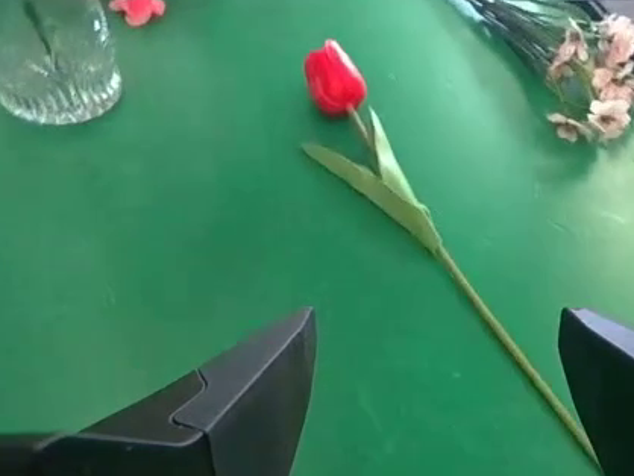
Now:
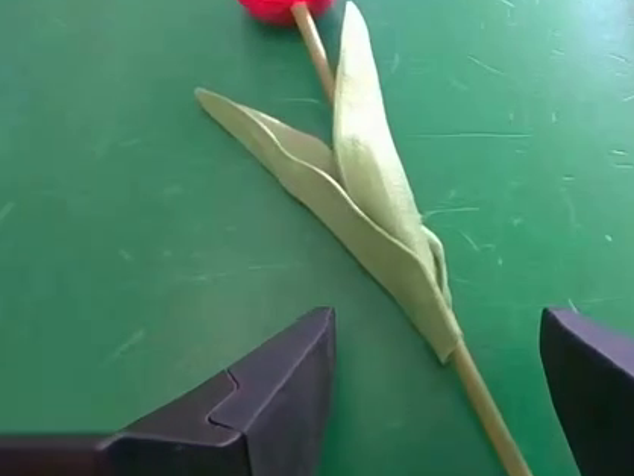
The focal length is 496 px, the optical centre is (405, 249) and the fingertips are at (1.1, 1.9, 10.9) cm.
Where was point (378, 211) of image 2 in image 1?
[401, 193]
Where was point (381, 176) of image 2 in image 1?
[400, 180]
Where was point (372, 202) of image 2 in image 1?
[398, 189]
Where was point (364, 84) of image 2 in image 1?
[385, 142]
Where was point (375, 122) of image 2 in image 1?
[392, 161]
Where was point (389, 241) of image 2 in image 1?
[408, 205]
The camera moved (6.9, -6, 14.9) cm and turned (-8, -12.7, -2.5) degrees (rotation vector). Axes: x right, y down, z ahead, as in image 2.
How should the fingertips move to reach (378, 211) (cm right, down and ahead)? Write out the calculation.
Same point in image 1: (401, 193)
Lens distortion: small
Without the rotation = (401, 193) rotated by (8, 12.7, 2.5) degrees = (518, 121)
Shift in x = 518 − 378 = 140 px
Pixels from centre = 518 − 405 = 113 px
Depth = (focal length × move right − pixels from centre × move ahead) ÷ shift = (496 × 6.9 − 113 × 14.9) ÷ 140 = (3422.4 − 1683.7) ÷ 140 = 1738.7 ÷ 140 = 12.4 cm
Right of the camera = (x − centre x) × depth ÷ focal length = (378 − 405) × 12.4 ÷ 496 = -0.7 cm
Down from the camera = (y − centre y) × depth ÷ focal length = (211 − 249) × 12.4 ÷ 496 = -0.9 cm
From the fingertips = (right, down, depth) − fingertips = (-0.7, -0.9, 12.4) − (1.1, 1.9, 10.9) = (-1.8, -2.8, 1.5) cm
Between the fingers? no
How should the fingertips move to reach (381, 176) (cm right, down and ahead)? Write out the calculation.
Same point in image 1: (400, 180)
Lens distortion: small
Without the rotation = (400, 180) rotated by (8, 12.7, 2.5) degrees = (518, 107)
Shift in x = 518 − 381 = 137 px
Pixels from centre = 518 − 405 = 113 px
Depth = (focal length × move right − pixels from centre × move ahead) ÷ shift = (496 × 6.9 − 113 × 14.9) ÷ 137 = (3422.4 − 1683.7) ÷ 137 = 1738.7 ÷ 137 = 12.7 cm
Right of the camera = (x − centre x) × depth ÷ focal length = (381 − 405) × 12.7 ÷ 496 = -0.6 cm
Down from the camera = (y − centre y) × depth ÷ focal length = (176 − 249) × 12.7 ÷ 496 = -1.9 cm
From the fingertips = (right, down, depth) − fingertips = (-0.6, -1.9, 12.7) − (1.1, 1.9, 10.9) = (-1.7, -3.8, 1.8) cm
Between the fingers? no
